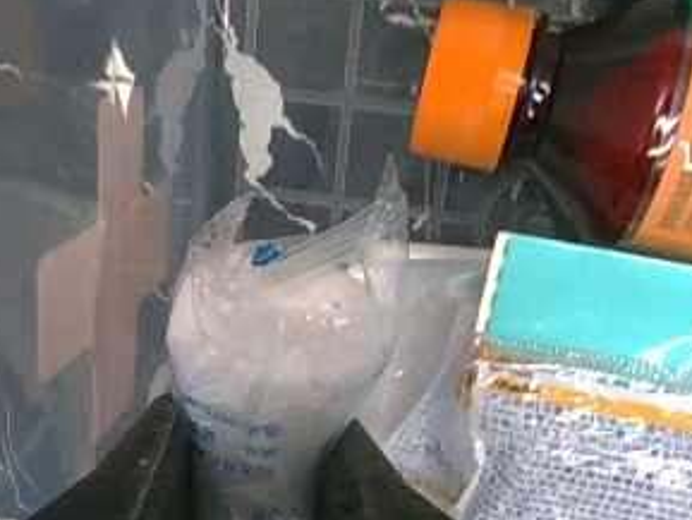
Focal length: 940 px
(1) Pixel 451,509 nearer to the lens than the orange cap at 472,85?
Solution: no
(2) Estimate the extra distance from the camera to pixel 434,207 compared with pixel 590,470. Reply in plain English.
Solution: Roughly 3.1 centimetres.
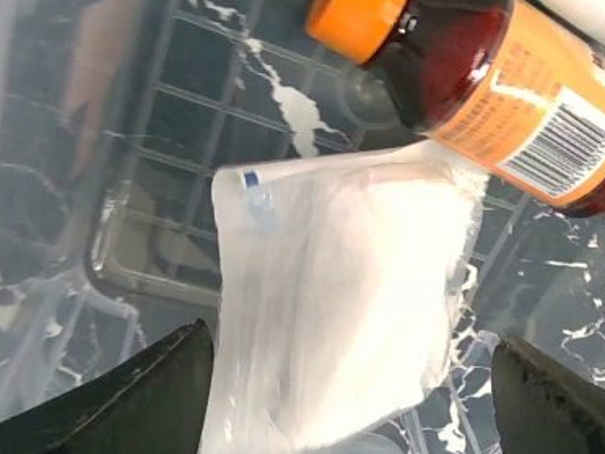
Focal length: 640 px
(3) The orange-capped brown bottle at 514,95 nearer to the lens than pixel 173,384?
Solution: no
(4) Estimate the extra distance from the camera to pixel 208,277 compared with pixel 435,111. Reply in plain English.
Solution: Roughly 6.5 centimetres.
